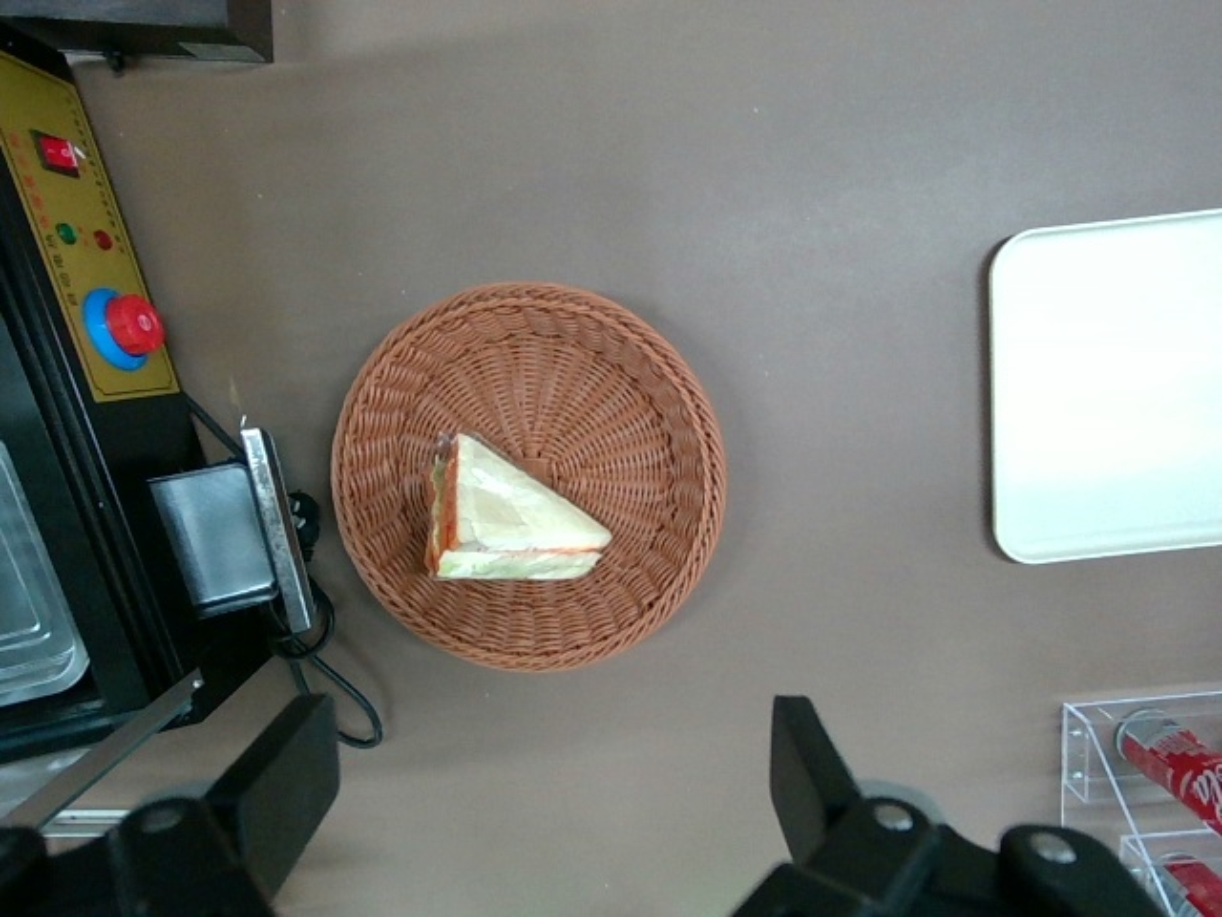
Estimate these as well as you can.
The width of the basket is 290 millimetres.
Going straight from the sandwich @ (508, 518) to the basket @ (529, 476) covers 56 millimetres.
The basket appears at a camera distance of 561 millimetres.
